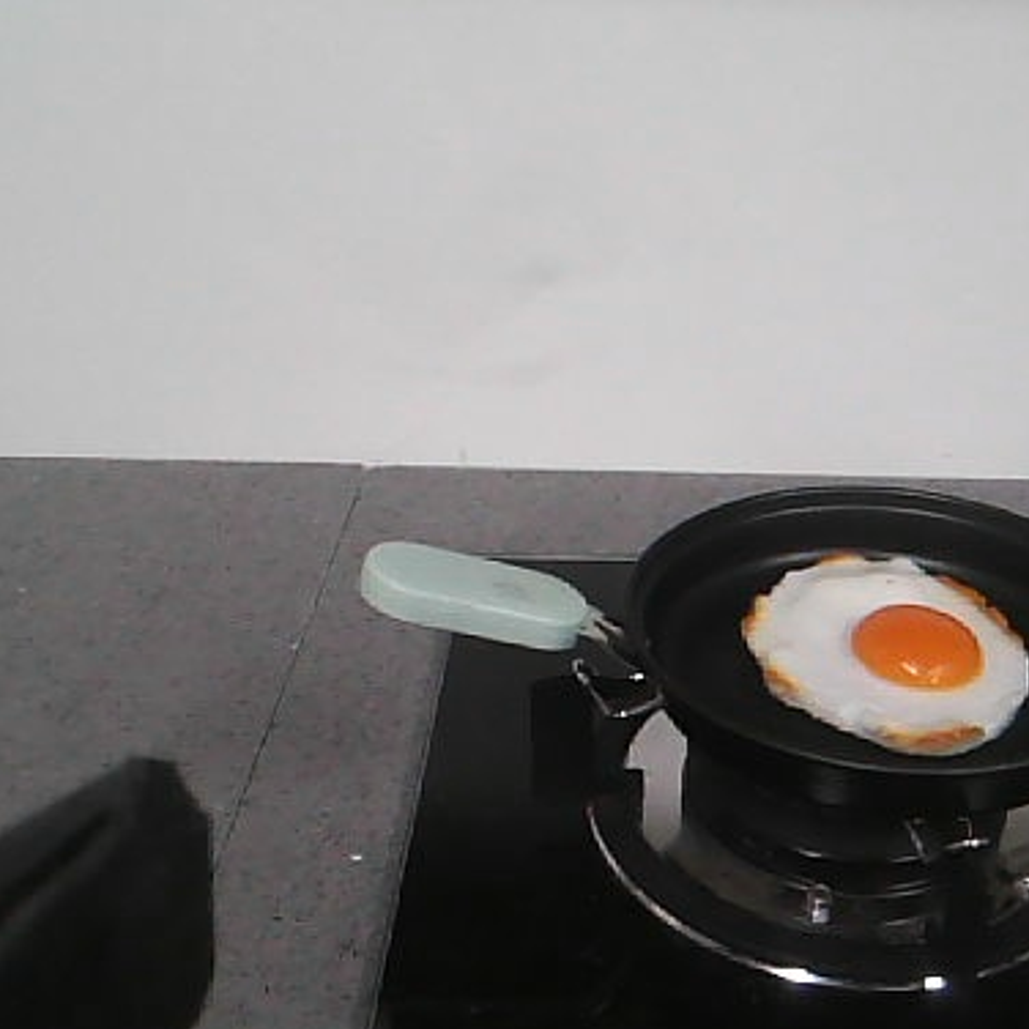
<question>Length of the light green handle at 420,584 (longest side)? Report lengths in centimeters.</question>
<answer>6.4cm</answer>
